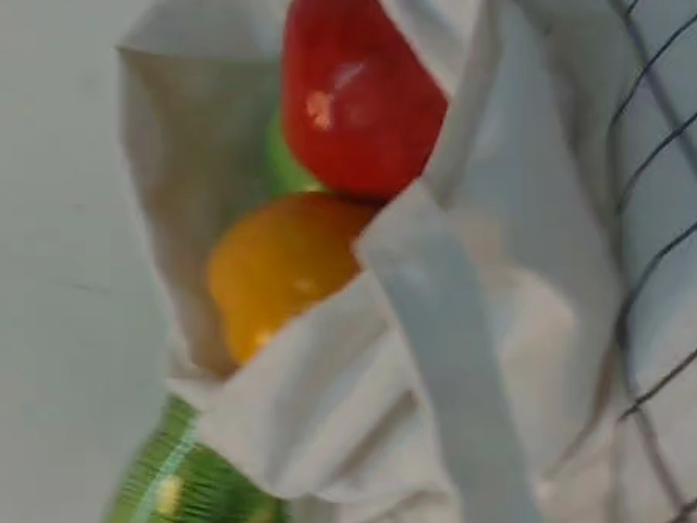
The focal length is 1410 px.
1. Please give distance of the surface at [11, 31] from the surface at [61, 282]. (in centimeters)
13.1 cm.
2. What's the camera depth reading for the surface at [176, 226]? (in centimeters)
51.3 cm.
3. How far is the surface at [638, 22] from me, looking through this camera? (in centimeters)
51.3 cm.
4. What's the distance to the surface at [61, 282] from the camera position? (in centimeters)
61.5 cm.
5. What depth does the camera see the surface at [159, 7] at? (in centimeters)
52.7 cm.
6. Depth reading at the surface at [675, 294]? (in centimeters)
42.7 cm.
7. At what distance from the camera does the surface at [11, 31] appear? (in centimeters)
52.5 cm.
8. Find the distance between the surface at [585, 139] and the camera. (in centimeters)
49.1 cm.
